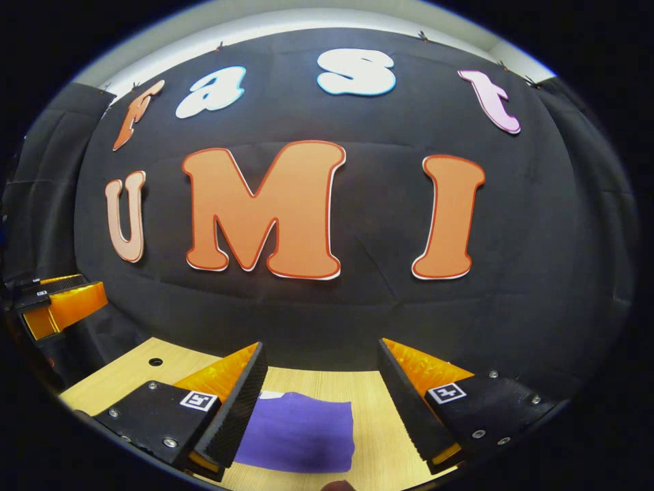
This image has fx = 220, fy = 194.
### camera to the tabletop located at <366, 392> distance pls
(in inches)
About 18.3 in

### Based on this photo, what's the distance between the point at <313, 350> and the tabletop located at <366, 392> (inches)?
About 8.3 in

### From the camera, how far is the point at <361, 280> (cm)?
About 44.3 cm

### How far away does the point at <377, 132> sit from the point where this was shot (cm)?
About 35.7 cm

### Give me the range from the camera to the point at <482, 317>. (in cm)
About 48.1 cm

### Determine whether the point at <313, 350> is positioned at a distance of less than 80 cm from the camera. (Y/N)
Y

